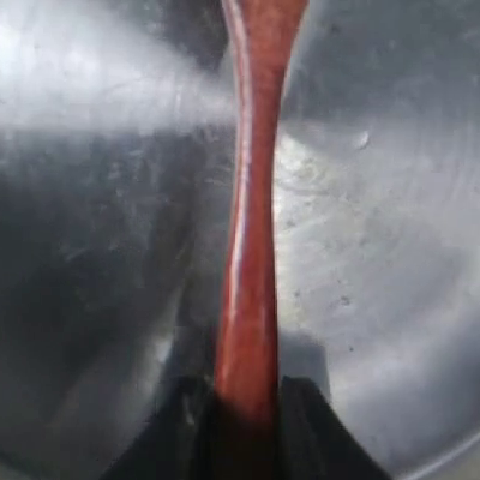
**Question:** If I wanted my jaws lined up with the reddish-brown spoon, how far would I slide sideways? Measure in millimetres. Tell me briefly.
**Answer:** It comes to 3 millimetres right.

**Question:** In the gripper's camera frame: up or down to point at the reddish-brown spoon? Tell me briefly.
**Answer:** I'd say up.

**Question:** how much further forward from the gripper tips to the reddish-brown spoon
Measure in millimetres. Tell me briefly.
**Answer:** 18 millimetres or so.

